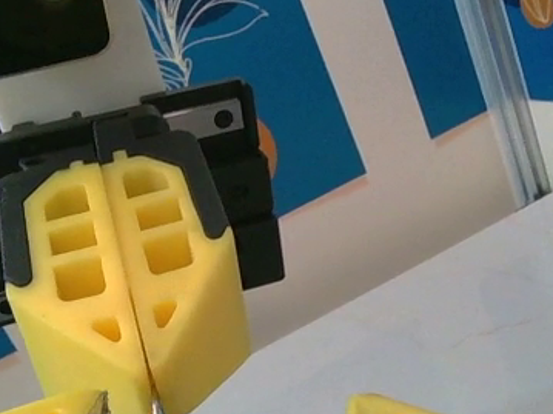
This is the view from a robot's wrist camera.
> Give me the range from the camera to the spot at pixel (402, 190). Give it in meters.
0.901 meters.
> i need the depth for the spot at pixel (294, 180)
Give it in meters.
0.845 meters.
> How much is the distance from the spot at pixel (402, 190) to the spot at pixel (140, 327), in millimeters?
813 millimeters.
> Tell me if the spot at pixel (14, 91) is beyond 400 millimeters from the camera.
No.
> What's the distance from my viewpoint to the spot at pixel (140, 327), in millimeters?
116 millimeters.
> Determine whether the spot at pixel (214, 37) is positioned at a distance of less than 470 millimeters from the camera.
No.
